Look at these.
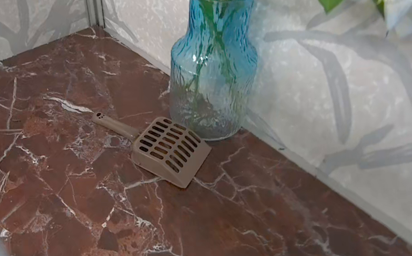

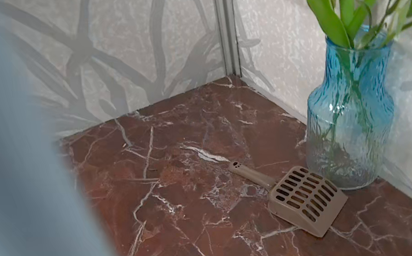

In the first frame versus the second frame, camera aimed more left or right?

right

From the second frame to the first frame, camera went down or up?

down

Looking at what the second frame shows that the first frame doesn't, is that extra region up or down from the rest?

up

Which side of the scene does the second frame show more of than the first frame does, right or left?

left

